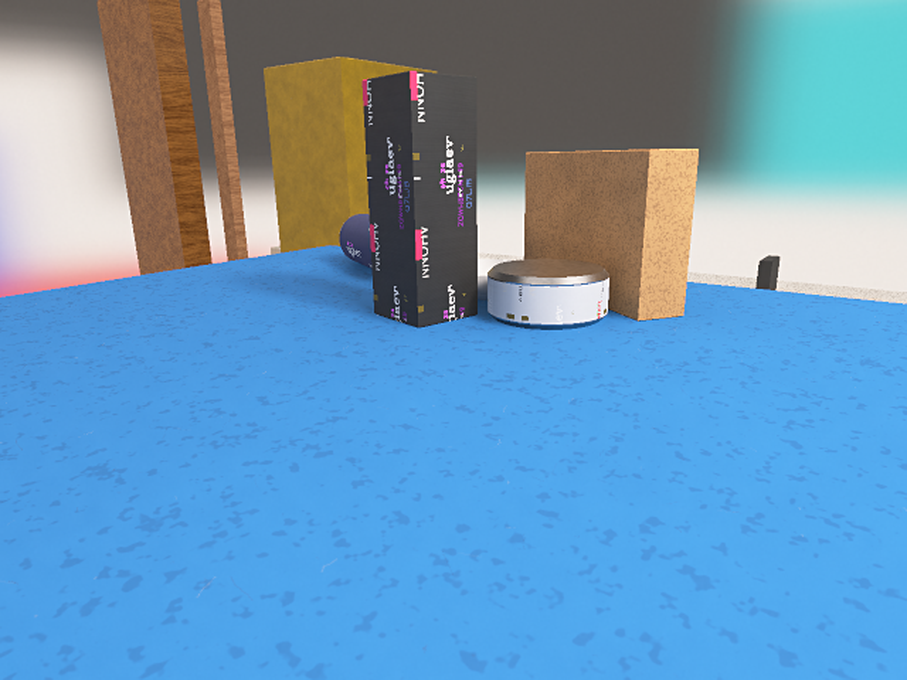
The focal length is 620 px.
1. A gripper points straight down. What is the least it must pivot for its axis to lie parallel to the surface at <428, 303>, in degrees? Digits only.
0
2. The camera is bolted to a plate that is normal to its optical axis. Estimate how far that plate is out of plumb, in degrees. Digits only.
16
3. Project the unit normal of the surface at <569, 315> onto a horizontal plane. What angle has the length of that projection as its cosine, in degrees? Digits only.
0
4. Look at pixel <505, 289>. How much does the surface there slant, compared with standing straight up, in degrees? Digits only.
1
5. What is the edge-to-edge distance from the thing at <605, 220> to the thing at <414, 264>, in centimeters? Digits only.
10
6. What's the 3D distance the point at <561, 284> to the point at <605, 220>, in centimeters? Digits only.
8
